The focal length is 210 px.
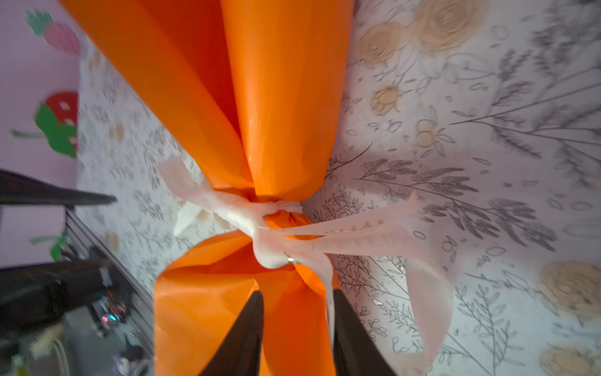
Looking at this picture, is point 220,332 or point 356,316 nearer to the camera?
point 356,316

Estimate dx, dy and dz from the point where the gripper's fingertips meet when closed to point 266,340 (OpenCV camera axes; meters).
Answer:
(-0.018, 0.040, 0.035)

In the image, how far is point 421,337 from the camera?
146 mm

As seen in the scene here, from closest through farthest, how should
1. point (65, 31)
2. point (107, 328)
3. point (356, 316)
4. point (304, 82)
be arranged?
point (356, 316)
point (304, 82)
point (107, 328)
point (65, 31)

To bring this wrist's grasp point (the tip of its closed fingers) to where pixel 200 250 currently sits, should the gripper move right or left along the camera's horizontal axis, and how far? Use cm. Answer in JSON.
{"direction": "left", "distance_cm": 6.3}

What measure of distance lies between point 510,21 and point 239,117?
0.532ft

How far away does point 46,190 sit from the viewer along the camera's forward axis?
0.110m

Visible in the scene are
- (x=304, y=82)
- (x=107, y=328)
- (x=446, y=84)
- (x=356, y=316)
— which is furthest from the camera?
(x=107, y=328)

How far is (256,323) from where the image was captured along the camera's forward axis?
0.080 metres

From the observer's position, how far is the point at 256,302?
0.085 meters

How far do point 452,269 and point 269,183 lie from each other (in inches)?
5.09

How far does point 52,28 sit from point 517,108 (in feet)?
2.770

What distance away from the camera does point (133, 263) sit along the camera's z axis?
38.1cm

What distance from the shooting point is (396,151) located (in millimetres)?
152

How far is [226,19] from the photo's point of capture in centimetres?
10.3

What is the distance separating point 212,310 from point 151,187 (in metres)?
0.281

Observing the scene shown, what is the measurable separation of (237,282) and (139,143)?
0.339m

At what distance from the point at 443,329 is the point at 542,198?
9.4cm

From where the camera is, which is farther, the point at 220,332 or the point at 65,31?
the point at 65,31

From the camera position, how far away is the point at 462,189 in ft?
0.437

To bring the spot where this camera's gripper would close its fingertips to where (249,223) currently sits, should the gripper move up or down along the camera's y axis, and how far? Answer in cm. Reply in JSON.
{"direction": "up", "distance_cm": 2.8}

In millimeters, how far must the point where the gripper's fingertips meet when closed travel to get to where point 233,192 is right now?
77

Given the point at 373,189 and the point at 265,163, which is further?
the point at 373,189

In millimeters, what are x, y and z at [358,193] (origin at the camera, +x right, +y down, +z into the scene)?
(49, 8, 167)

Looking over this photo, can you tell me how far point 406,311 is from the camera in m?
0.152

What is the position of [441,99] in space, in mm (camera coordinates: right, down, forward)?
(94, -51, 138)

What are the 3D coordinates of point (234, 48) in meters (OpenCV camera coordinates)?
(-0.031, -0.063, 0.106)
